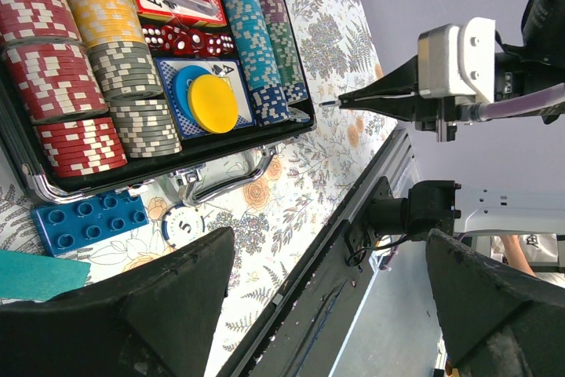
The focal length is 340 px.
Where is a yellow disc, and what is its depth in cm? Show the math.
Location: (211, 98)
Edge pixels: (199, 76), (226, 131)
Apparent size = sqrt((226 - 199)**2 + (131 - 76)**2) = 61 px
True size ~ 4.9 cm
Depth = focal length * true size / apparent size = 340 * 4.9 / 61 = 27.3 cm
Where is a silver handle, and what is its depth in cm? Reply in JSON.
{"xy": [192, 198], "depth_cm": 29.6}
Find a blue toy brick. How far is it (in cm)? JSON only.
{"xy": [74, 224], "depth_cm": 21.6}
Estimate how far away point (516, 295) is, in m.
0.076
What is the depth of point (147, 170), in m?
0.233
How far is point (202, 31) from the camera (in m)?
0.304
